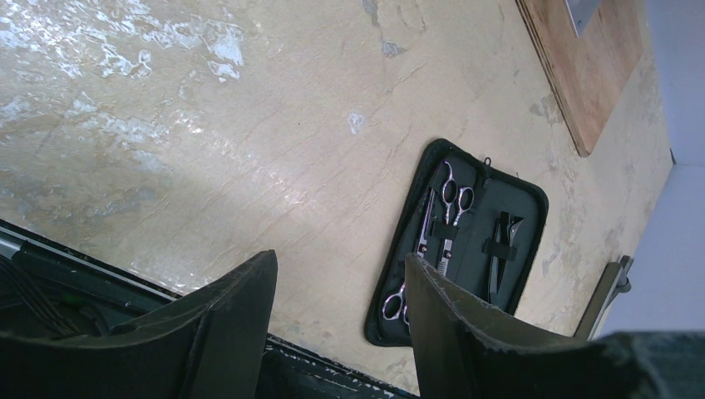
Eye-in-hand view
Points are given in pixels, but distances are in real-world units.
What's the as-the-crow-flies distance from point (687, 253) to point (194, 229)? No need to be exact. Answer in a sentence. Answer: They're about 970 millimetres apart.
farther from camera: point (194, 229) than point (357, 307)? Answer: no
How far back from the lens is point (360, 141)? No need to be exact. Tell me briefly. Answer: Maybe 300 millimetres.
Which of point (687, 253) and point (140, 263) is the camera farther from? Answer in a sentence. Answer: The more distant is point (687, 253).
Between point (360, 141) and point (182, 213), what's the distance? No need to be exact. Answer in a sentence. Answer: That's roughly 147 millimetres.
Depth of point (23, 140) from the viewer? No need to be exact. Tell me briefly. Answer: Depth: 178 millimetres.
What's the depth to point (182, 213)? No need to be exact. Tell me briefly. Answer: Somewhere near 229 millimetres.
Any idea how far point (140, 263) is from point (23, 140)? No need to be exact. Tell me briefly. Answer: Approximately 87 millimetres.
